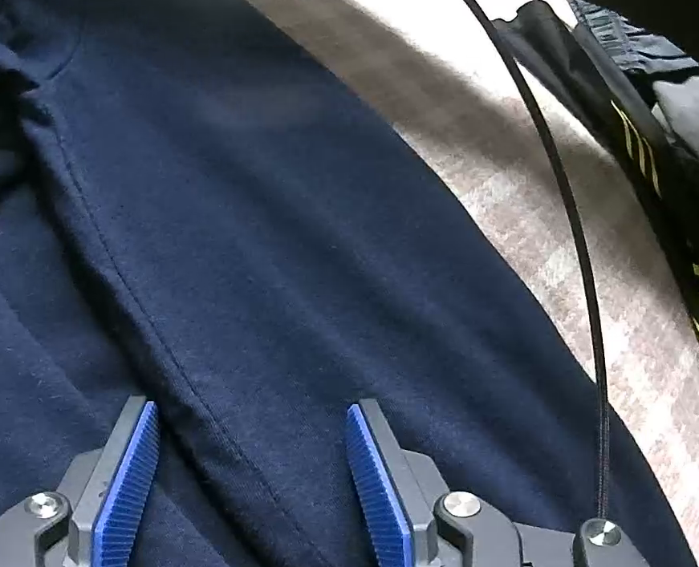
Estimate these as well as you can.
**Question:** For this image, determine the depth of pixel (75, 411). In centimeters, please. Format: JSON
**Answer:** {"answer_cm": 10.5}

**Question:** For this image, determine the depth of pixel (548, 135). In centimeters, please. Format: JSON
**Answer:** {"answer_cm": 21.4}

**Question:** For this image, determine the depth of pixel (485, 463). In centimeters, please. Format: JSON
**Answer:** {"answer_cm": 13.0}

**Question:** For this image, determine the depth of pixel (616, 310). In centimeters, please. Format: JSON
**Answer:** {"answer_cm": 19.4}

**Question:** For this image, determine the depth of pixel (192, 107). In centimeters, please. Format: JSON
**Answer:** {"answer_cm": 15.0}

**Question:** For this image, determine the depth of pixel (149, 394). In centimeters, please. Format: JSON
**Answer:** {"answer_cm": 11.8}

